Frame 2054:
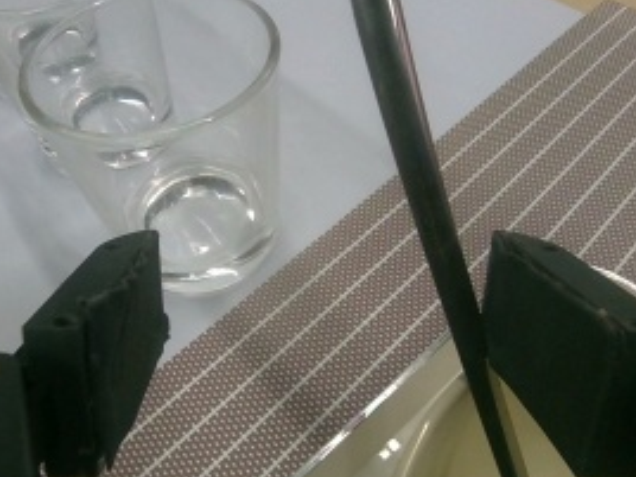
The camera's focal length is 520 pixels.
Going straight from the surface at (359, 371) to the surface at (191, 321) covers 6 centimeters.
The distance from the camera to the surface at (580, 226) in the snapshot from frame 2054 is 21 centimeters.
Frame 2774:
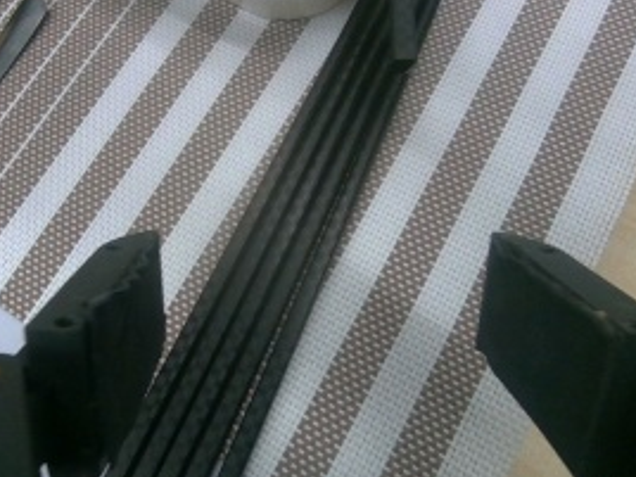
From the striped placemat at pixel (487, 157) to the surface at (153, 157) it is 10 centimeters.
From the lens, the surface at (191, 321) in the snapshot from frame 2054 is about 18 centimeters away.
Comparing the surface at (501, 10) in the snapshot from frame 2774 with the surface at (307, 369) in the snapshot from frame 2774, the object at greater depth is the surface at (501, 10) in the snapshot from frame 2774.
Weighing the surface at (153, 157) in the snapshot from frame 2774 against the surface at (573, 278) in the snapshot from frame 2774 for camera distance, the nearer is the surface at (573, 278) in the snapshot from frame 2774.
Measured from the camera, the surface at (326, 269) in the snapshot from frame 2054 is 20 centimeters away.
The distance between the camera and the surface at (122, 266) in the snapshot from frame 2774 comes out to 8 centimeters.
